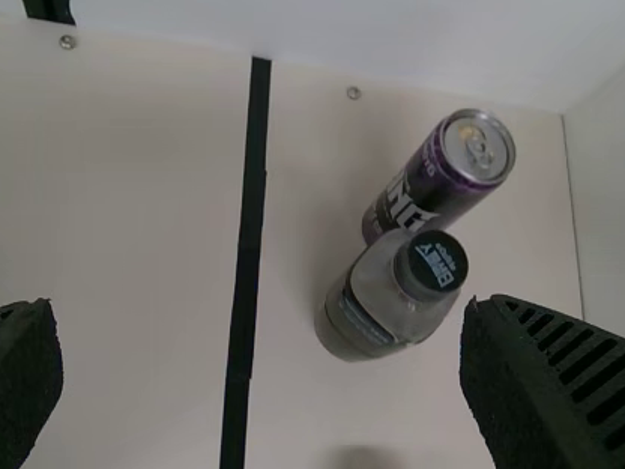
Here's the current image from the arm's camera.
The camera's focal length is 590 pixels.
<question>Camera distance of the adjacent purple can, in m?</question>
<answer>approximately 0.378 metres</answer>
<question>With the gripper opened to 0.1 metres, will the bottle near (394, 298) fit between the fingers? Answer yes or no.</question>
<answer>yes</answer>
<question>how far the adjacent purple can near (467, 157) from the bottle near (394, 298)
Report lengths in m.</question>
<answer>approximately 0.107 metres</answer>
<question>What is the depth value of the bottle near (394, 298), in m?</question>
<answer>approximately 0.352 metres</answer>
